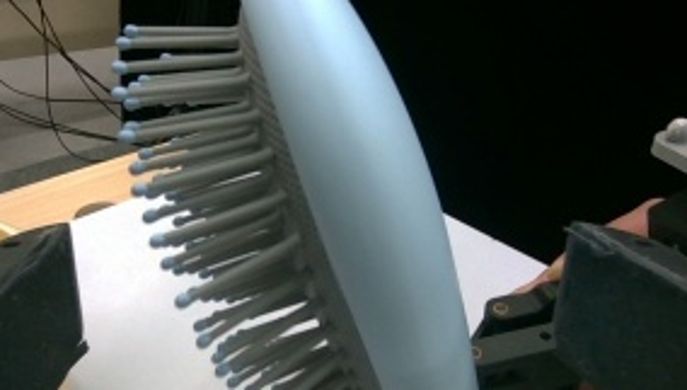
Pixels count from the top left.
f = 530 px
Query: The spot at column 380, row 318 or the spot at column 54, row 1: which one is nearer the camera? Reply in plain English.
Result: The spot at column 380, row 318 sits closer.
